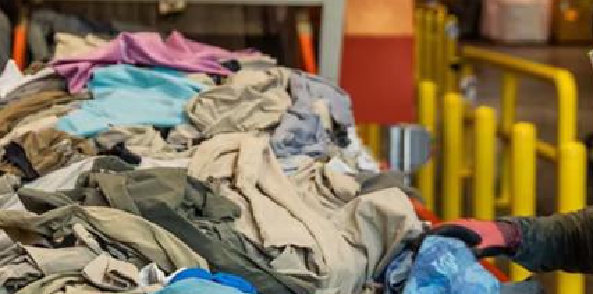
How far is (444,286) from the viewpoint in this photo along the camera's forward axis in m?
3.60

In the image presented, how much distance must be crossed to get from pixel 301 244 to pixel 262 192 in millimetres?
442

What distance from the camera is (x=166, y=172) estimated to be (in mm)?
4327

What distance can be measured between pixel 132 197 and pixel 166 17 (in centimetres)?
483

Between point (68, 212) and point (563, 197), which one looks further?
point (563, 197)

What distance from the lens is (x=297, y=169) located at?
4.92 m

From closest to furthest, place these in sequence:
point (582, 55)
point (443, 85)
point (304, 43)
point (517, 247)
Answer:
point (517, 247), point (304, 43), point (443, 85), point (582, 55)

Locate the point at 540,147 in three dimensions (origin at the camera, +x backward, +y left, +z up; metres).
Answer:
(-9.19, -1.37, 0.00)

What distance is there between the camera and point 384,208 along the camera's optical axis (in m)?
4.15

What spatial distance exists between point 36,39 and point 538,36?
21807 mm

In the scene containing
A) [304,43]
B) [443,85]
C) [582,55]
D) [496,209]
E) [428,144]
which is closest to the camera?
[428,144]

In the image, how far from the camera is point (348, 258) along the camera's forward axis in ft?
13.3

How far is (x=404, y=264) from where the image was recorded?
3904mm

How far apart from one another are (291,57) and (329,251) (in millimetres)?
4490

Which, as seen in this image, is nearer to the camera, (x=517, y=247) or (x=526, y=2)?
(x=517, y=247)

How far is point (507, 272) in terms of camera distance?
6.63 metres

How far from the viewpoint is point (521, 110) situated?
18267 millimetres

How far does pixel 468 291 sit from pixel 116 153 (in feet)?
5.31

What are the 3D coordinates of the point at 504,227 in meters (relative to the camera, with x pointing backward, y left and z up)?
(-3.82, -0.48, -0.19)

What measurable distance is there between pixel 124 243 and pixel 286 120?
1531mm

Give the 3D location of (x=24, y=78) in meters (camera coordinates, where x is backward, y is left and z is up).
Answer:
(-5.83, 0.97, 0.24)

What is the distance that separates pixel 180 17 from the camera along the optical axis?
8.97 meters
